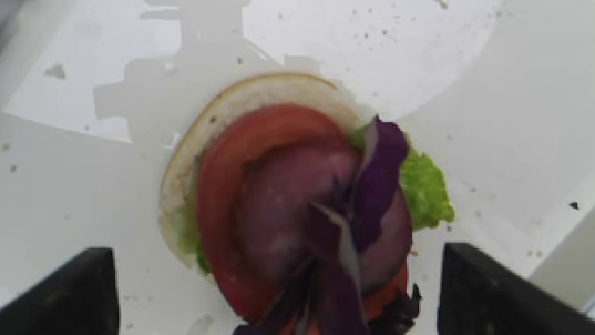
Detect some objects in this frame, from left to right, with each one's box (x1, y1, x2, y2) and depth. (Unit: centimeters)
1. bread bun: [160, 73, 362, 266]; 18.7 cm
2. green lettuce leaf: [167, 186, 212, 274]; 18.9 cm
3. ham slice: [235, 141, 411, 294]; 16.8 cm
4. purple basil leaf: [330, 176, 349, 215]; 16.5 cm
5. green lettuce leaf: [349, 126, 455, 231]; 19.6 cm
6. purple basil leaf: [350, 116, 409, 253]; 16.6 cm

